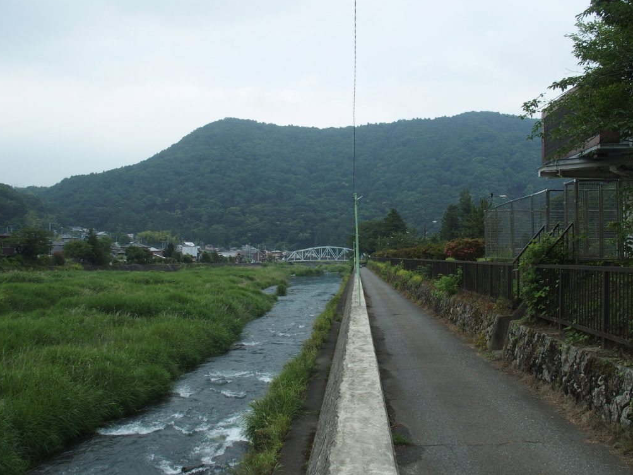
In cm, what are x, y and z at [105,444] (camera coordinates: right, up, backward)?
(-351, -345, -818)

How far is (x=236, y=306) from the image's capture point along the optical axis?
23102 mm

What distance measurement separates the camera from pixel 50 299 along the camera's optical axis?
18.2 m

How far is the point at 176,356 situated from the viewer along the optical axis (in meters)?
13.4

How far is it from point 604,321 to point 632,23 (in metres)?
4.19

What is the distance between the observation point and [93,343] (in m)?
12.8

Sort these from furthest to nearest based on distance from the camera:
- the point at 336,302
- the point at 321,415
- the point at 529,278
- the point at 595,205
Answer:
1. the point at 336,302
2. the point at 595,205
3. the point at 529,278
4. the point at 321,415

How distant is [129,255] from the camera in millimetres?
72039

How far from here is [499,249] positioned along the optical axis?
15.4 meters

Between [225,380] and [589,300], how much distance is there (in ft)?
28.7

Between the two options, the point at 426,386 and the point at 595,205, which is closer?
the point at 426,386

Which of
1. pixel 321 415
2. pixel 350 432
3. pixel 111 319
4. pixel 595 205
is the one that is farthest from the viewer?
pixel 111 319

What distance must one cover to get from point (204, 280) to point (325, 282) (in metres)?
25.3

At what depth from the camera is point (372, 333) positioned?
12.4 m

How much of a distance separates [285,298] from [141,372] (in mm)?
25672

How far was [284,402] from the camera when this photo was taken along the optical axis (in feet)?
24.0

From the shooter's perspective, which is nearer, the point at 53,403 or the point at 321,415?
the point at 321,415

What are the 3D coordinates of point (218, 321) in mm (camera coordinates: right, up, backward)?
(-3727, -3211, -18727)

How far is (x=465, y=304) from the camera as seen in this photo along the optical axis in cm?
1141

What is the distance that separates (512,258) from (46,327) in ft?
42.3

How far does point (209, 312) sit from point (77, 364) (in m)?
9.47

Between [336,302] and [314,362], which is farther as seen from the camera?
[336,302]

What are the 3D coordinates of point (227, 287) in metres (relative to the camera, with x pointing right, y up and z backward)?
(-5.71, -3.18, -31.54)
